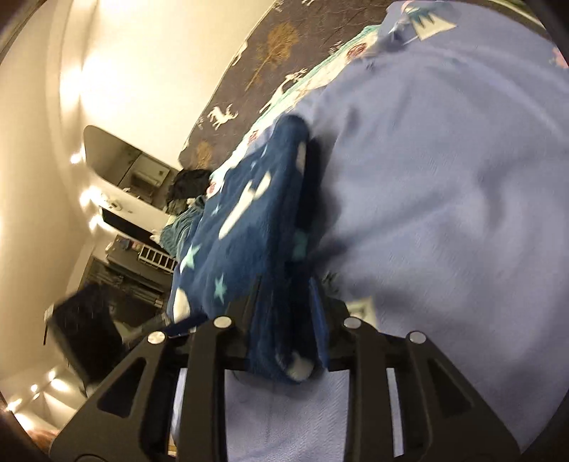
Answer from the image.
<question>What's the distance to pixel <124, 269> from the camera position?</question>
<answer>Around 3.678 m.</answer>
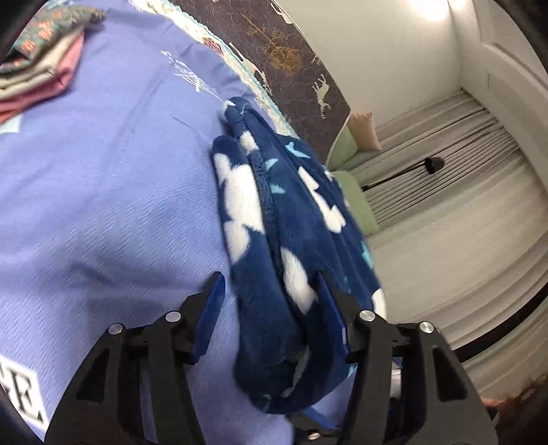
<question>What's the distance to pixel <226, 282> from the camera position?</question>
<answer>Around 0.122 m.</answer>
